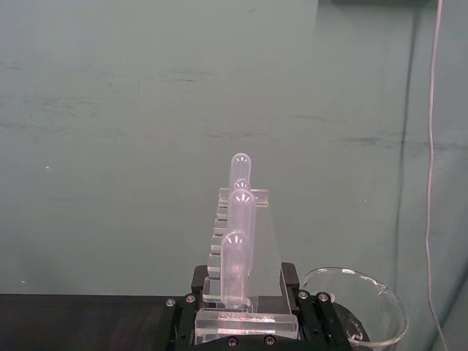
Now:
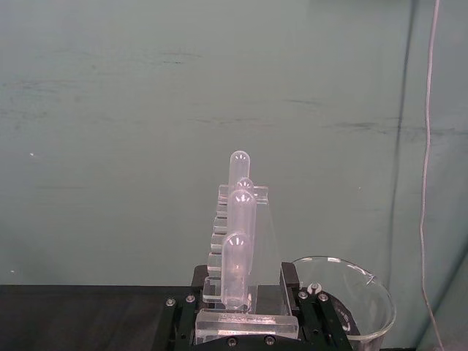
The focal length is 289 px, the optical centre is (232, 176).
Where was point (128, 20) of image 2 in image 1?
[144, 40]
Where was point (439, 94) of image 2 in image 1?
[441, 111]
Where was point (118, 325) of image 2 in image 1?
[138, 334]
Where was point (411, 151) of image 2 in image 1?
[415, 165]
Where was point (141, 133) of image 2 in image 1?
[153, 147]
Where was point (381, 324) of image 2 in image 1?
[394, 332]
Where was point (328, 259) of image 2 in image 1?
[343, 270]
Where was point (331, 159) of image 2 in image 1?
[337, 172]
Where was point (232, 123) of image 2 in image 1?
[241, 138]
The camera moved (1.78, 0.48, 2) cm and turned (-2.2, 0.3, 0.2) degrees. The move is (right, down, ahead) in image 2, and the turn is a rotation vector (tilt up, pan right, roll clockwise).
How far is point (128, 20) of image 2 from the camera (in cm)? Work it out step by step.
Match in image 1: (144, 40)
Lens distortion: small
With the camera's turn undone = (144, 40) rotated by (2.2, -0.3, -0.2) degrees = (140, 26)
Shift in x = 140 - 128 = 12 px
Pixels from centre = 140 - 232 = -92 px
Depth = (focal length × move right - pixels from centre × move ahead) / shift = (289 × 1.78 - (-92) × 2) / 12 = (514.42 - (-184)) / 12 = 698.42 / 12 = 58.2 cm
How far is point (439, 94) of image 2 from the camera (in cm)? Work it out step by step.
Match in image 1: (441, 111)
Lens distortion: small
With the camera's turn undone = (441, 111) rotated by (2.2, -0.3, -0.2) degrees = (440, 99)
Shift in y = 99 - 94 = 5 px, too small to triangulate
Depth by eye ≈ 66.7 cm
